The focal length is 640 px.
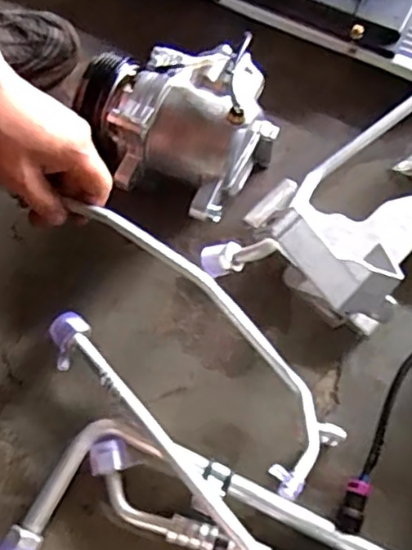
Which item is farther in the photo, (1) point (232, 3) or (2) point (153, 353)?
(1) point (232, 3)

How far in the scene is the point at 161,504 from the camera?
507mm

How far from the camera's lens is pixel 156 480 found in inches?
20.32

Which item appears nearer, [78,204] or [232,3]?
[78,204]

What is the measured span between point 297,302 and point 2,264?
10.91 inches

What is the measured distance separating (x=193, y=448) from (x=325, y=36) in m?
0.44

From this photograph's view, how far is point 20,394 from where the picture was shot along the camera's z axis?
0.56 m

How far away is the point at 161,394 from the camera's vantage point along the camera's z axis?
0.55 meters

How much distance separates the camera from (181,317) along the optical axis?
22.71 inches

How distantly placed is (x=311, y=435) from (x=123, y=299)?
206 mm

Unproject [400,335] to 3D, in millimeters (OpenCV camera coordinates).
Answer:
(174, 54, 561)

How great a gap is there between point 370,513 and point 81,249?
33.8 cm

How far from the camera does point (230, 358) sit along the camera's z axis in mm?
562

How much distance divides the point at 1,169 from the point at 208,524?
30.4 centimetres

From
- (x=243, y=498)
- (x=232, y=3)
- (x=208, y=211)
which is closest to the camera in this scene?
(x=243, y=498)

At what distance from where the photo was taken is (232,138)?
54.6cm

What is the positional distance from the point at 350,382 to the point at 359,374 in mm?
11

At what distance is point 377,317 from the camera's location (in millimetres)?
484

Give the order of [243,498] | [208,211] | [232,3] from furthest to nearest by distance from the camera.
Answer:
[232,3], [208,211], [243,498]

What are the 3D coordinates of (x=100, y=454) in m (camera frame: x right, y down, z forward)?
(-0.081, 0.139, 0.513)

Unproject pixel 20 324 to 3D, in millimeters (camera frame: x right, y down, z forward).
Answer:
(-165, 43, 588)

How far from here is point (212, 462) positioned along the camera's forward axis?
1.675 ft

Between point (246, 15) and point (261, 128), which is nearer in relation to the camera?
point (261, 128)
